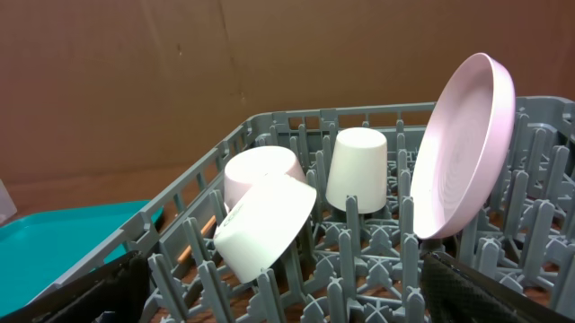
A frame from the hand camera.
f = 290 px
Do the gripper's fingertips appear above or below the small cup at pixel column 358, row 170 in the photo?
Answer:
below
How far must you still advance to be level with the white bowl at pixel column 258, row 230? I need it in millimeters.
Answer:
approx. 128 millimetres
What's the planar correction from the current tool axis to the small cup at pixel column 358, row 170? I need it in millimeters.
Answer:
79 millimetres to the right / 73 millimetres down
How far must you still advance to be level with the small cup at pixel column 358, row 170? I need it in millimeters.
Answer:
approx. 216 millimetres
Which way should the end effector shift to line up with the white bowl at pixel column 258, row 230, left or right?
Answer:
left
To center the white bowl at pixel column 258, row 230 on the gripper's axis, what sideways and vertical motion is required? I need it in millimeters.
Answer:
24 millimetres to the left / 85 millimetres down
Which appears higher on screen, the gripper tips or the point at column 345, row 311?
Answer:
the gripper tips
